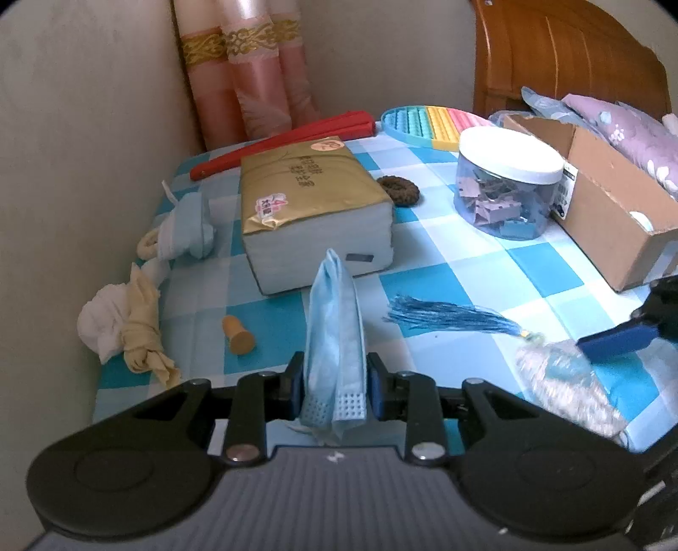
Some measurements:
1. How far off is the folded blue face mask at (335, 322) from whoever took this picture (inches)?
Around 5.3 inches.
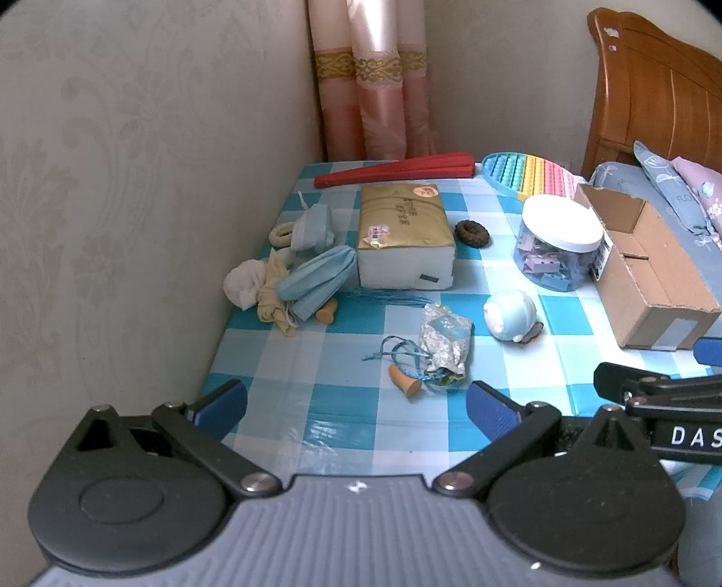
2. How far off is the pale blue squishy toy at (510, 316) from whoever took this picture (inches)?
Around 10.5 inches.
